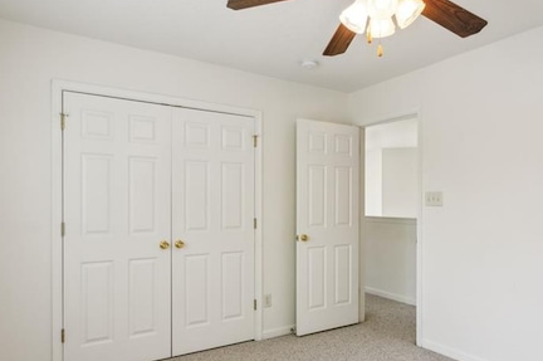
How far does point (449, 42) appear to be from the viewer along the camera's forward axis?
2879mm

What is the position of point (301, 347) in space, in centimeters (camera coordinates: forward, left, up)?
(330, -26, -143)

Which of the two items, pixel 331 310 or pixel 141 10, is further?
pixel 331 310

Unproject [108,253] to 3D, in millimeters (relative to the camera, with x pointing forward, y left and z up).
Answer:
(2942, 1184, -539)

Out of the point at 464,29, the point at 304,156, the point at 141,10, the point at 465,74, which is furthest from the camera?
the point at 304,156

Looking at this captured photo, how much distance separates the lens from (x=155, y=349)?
10.0 ft

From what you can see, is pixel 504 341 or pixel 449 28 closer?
pixel 449 28

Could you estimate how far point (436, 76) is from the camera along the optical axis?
3297 millimetres

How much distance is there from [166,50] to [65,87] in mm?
772

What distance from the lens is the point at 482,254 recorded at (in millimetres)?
2887

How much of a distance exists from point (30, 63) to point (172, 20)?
0.99m

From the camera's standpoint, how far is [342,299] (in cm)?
386

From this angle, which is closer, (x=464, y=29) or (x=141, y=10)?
(x=464, y=29)

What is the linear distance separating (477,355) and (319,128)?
2.32 meters

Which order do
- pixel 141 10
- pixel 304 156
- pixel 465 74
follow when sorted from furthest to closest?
pixel 304 156 > pixel 465 74 > pixel 141 10

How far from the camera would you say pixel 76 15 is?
2.63m

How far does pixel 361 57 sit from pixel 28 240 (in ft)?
8.99

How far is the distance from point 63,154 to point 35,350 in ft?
4.34

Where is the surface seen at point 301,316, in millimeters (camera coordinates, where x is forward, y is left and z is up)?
(3614, -278, -1265)

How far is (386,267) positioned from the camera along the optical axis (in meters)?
5.10

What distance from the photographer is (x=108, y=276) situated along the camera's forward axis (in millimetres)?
2928

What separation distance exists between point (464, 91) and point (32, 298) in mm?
3438

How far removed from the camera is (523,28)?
2.65m
